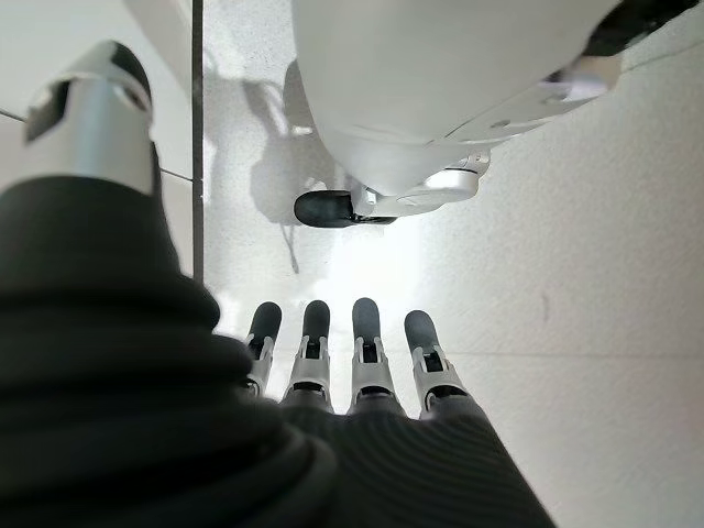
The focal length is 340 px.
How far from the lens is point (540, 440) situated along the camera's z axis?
2.135ft

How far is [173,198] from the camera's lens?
1.497 feet

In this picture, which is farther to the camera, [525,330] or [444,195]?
[525,330]

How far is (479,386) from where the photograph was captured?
0.640 metres

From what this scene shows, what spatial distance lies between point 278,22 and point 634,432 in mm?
967

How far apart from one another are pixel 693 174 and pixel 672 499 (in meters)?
0.616

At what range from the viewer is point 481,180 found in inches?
24.07

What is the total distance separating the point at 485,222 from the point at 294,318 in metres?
0.381

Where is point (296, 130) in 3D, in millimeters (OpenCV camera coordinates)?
(-52, -197, 595)

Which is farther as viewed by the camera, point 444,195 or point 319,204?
point 319,204

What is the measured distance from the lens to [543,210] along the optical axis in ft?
2.019

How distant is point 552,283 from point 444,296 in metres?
0.191

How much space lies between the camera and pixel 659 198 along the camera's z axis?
0.616 m

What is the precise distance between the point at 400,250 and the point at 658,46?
0.556 meters

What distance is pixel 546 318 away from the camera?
632 millimetres

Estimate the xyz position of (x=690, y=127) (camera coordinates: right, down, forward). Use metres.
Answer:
(0.630, -0.204, 0.609)

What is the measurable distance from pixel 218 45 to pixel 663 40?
2.478 ft

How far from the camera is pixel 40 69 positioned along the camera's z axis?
0.825 ft

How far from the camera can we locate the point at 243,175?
600 mm

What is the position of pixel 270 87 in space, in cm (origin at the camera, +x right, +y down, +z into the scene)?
(-9.5, -26.5, 58.6)

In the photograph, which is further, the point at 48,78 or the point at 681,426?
the point at 681,426
